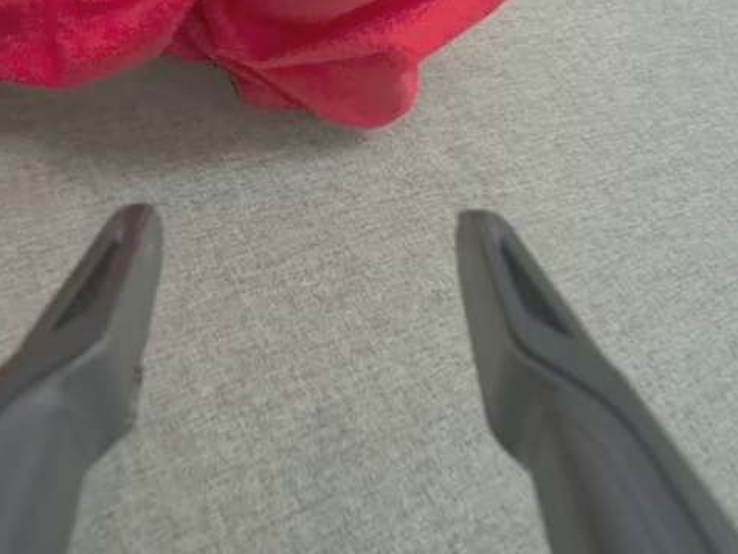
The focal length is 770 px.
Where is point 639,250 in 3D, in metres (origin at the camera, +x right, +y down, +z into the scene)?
(0.076, -0.008, 0.226)

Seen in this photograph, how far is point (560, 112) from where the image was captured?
0.24 meters

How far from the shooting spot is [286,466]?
15.0 cm

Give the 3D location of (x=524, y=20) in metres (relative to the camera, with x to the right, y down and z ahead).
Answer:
(0.054, -0.088, 0.261)

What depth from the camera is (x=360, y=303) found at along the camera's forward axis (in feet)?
0.57

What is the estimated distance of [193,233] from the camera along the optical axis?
0.16 meters

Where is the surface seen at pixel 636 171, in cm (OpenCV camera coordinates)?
(8.2, -3.3, 24.5)

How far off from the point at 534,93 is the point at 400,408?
0.395 ft

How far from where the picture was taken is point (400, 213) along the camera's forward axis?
0.19m

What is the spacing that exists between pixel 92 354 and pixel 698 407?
6.74 inches

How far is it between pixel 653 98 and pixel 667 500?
0.751ft

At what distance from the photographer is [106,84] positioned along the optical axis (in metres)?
0.17

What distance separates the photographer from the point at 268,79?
6.53 inches

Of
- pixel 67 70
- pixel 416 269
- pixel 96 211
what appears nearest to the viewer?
pixel 67 70

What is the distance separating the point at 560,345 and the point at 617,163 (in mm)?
170

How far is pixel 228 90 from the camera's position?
184 mm

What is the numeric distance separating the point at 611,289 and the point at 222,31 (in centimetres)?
12.7

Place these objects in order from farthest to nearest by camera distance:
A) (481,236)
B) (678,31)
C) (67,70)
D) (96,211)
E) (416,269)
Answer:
(678,31), (416,269), (96,211), (67,70), (481,236)

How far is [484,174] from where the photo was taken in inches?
8.30

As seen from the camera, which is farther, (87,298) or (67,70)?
(67,70)

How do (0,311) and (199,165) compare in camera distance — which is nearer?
(0,311)

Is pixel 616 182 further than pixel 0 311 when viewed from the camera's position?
Yes

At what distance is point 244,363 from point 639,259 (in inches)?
4.88
